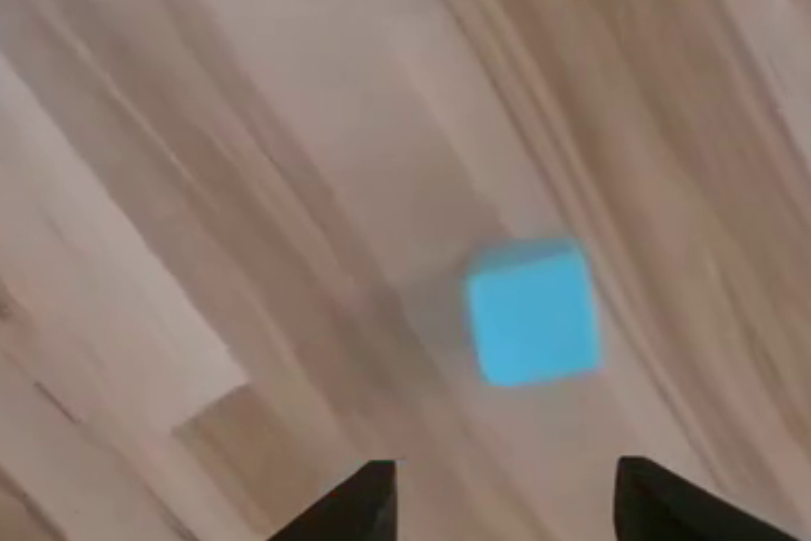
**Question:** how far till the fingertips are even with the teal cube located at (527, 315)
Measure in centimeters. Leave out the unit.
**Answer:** 8.0

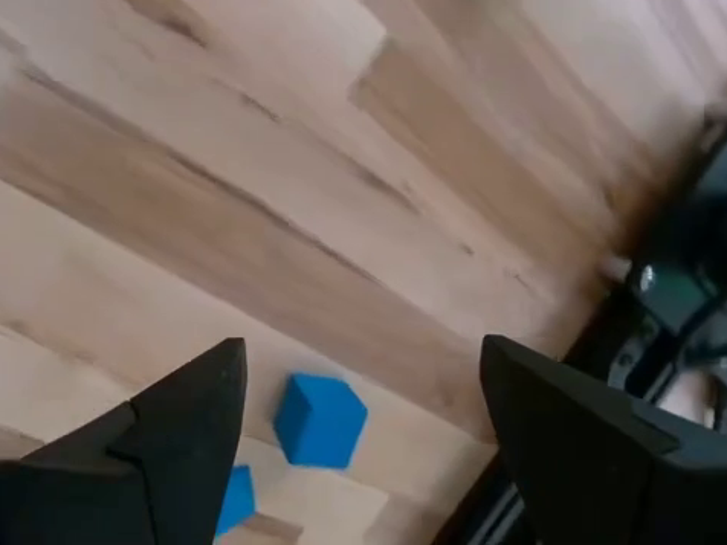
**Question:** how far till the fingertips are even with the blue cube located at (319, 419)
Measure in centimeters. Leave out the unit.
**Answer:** 8.3

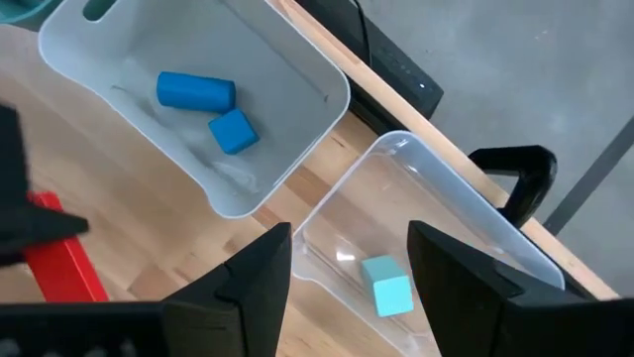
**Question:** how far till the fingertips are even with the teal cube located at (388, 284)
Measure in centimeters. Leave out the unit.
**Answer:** 12.0

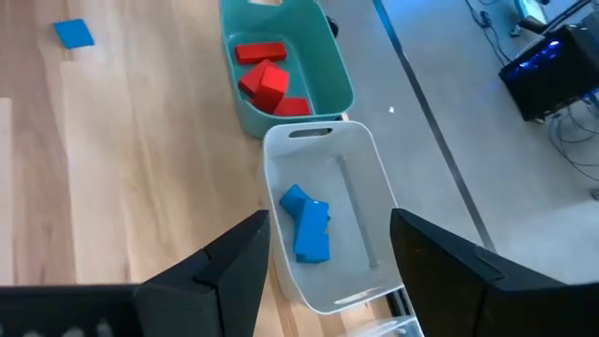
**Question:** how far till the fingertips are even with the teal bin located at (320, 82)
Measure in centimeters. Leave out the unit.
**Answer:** 36.6

